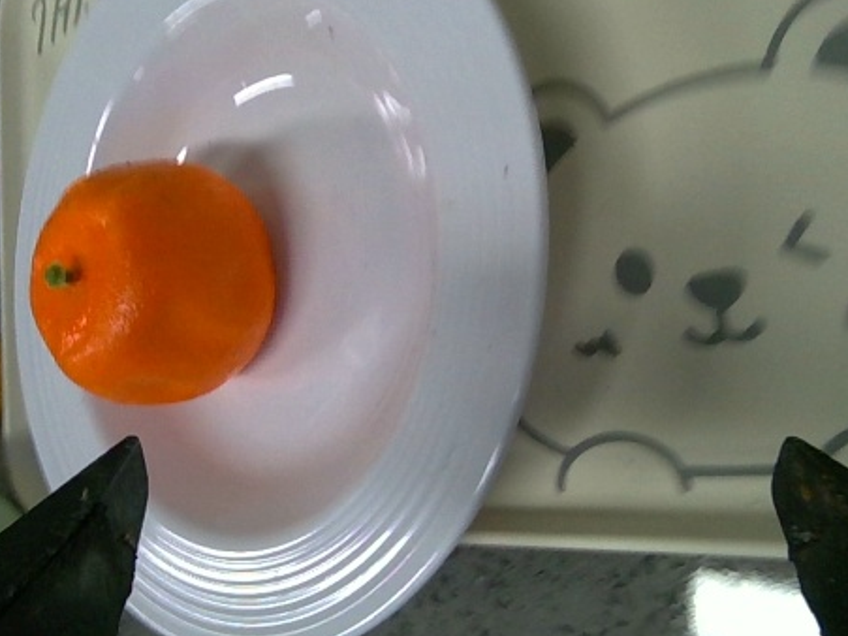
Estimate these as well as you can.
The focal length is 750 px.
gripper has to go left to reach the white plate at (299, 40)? Yes
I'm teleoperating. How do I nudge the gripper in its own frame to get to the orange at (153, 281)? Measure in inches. 2.7 inches to the left / 1.1 inches down / 3.8 inches forward
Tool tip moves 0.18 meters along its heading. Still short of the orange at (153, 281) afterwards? No
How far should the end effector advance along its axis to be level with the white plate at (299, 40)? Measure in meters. 0.162 meters
